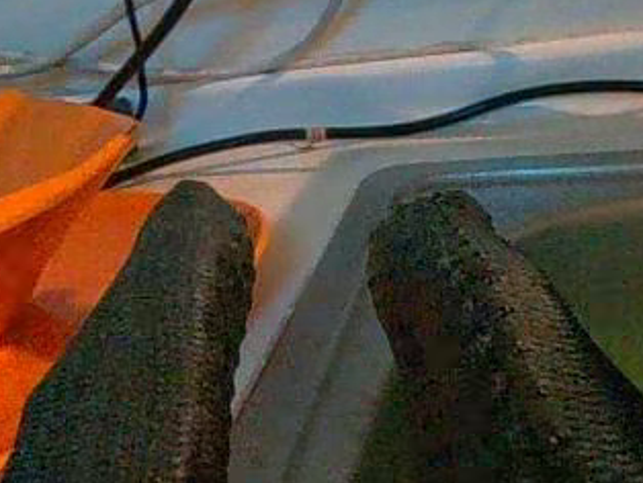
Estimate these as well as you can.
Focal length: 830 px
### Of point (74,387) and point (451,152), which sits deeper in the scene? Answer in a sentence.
Looking at point (74,387) and point (451,152), the one further back is point (451,152).

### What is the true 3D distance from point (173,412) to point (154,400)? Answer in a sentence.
distance from point (173,412) to point (154,400) is roughly 0.2 cm

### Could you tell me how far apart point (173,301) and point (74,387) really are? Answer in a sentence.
Taking depth into account, point (173,301) and point (74,387) are 1.2 cm apart.

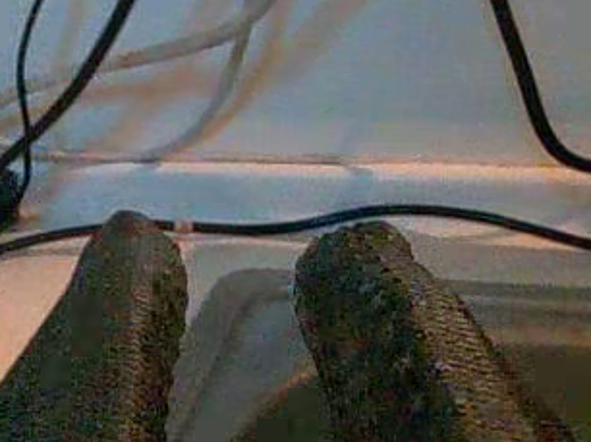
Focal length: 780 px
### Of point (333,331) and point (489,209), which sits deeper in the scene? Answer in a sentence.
Looking at point (333,331) and point (489,209), the one further back is point (489,209).

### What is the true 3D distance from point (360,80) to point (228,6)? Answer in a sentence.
distance from point (360,80) to point (228,6) is roughly 7.3 cm

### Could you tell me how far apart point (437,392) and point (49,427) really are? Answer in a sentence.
Taking depth into account, point (437,392) and point (49,427) are 3.3 cm apart.

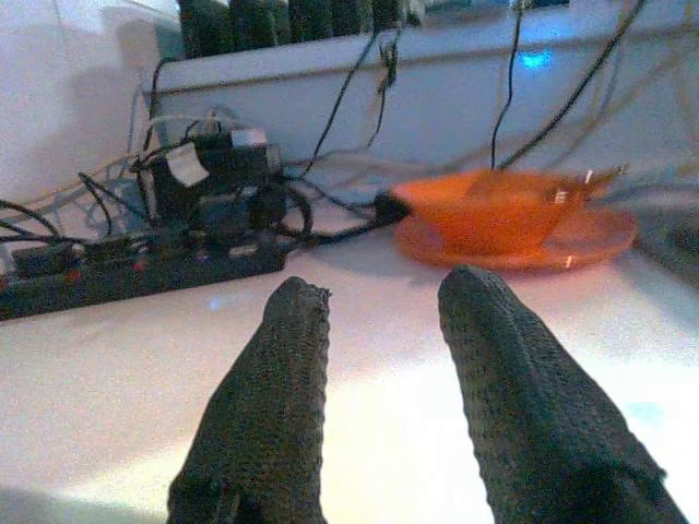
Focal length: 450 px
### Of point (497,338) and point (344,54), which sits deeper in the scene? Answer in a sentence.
Looking at point (497,338) and point (344,54), the one further back is point (344,54).

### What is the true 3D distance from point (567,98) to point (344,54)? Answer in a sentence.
distance from point (567,98) to point (344,54) is roughly 28.2 cm

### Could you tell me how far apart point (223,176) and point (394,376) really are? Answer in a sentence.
Taking depth into account, point (223,176) and point (394,376) are 41.6 cm apart.

